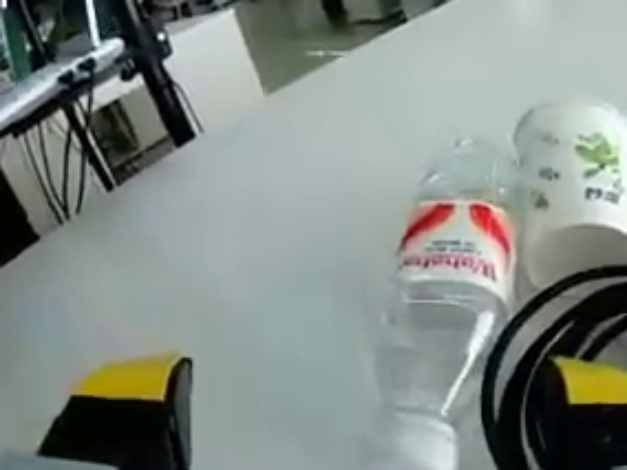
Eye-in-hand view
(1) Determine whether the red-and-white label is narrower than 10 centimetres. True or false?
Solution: True
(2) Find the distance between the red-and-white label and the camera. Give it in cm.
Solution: 17.8 centimetres
